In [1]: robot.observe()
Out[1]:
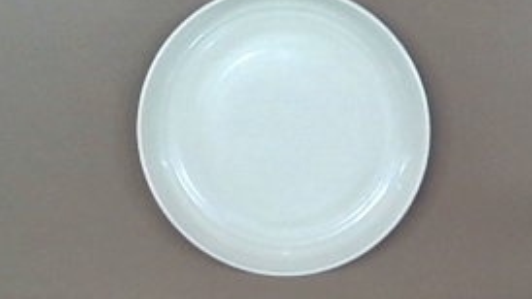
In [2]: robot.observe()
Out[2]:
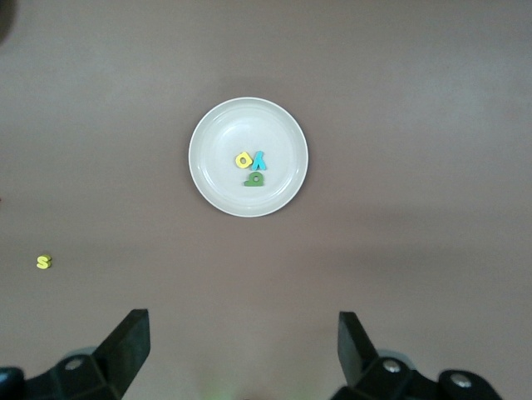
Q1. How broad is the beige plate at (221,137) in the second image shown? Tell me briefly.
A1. Looks like 0.200 meters.

